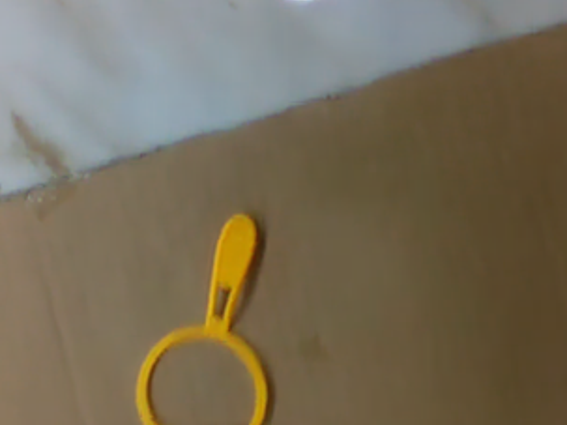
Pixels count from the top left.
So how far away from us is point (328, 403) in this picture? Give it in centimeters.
About 36.7 cm.
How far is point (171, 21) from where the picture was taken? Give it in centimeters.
It's about 37.5 cm away.
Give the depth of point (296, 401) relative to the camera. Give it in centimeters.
36.8 cm or so.
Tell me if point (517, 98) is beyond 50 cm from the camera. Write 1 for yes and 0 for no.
0
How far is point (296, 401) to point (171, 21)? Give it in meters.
The distance is about 0.176 m.
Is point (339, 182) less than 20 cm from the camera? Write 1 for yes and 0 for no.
0
